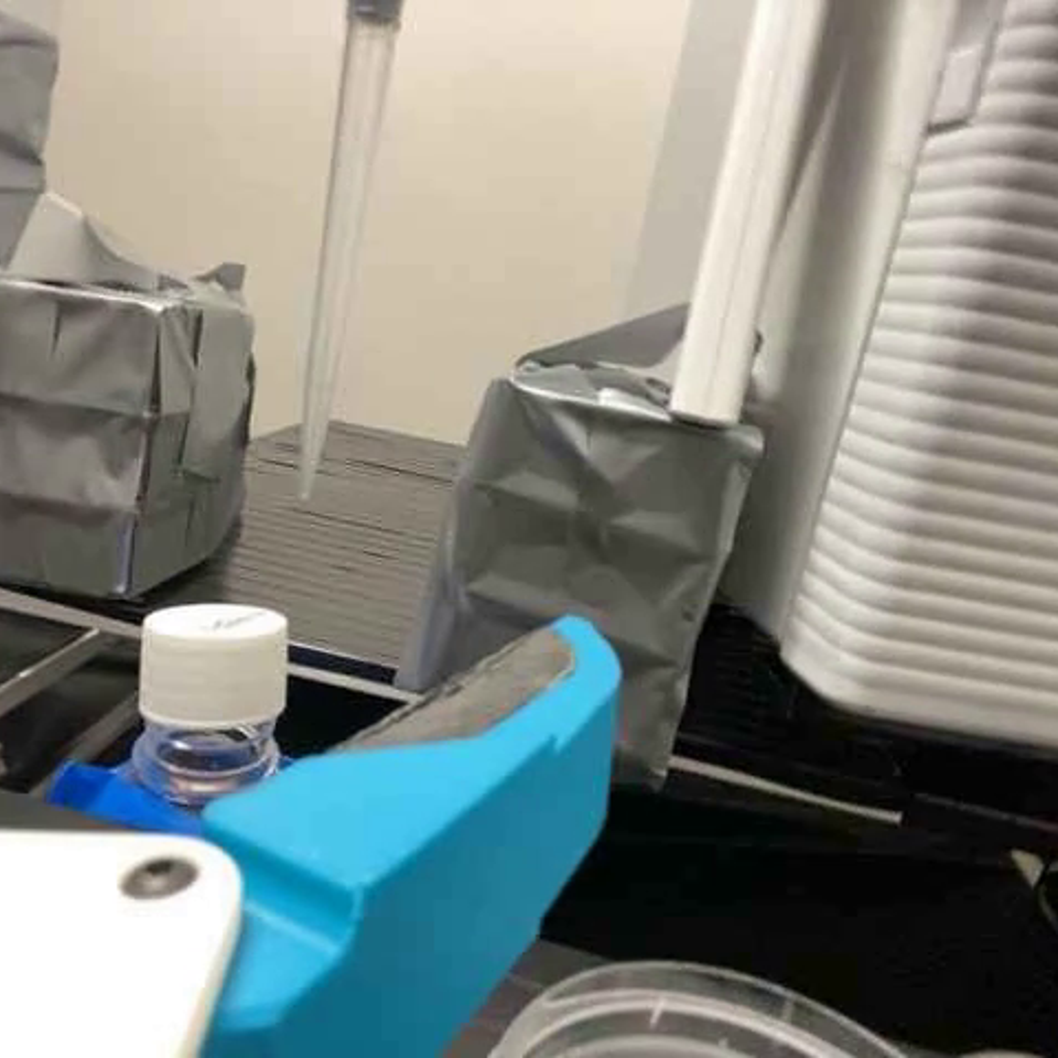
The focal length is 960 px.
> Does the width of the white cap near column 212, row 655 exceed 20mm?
Yes
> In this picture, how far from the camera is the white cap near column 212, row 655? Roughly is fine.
Approx. 0.26m
